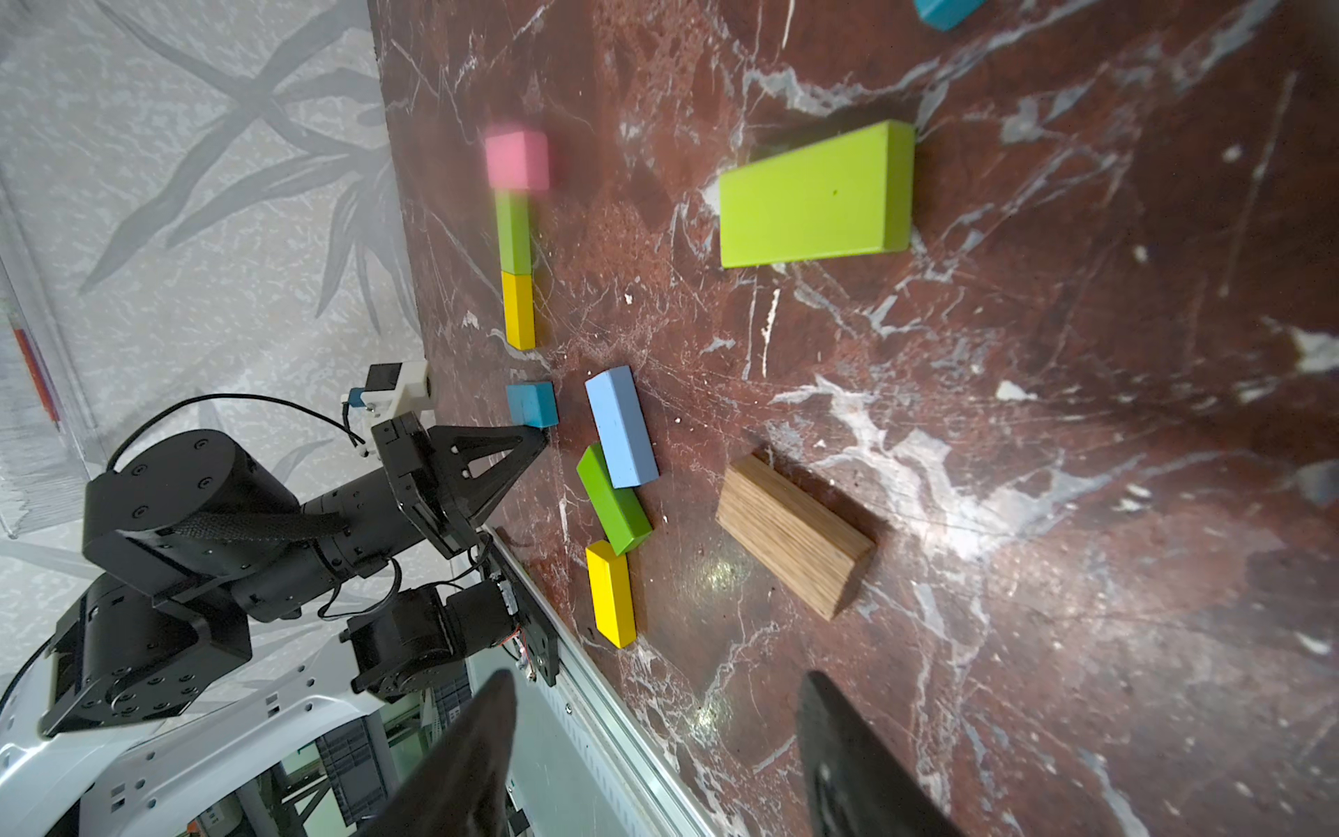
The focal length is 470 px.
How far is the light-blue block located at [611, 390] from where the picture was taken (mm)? around 253 mm
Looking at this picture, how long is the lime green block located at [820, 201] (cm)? around 6.1 cm
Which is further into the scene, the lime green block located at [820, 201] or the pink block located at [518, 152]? the pink block
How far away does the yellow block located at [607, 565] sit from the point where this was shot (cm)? around 30.4 cm
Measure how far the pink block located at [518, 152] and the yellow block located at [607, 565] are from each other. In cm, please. around 24.1 cm
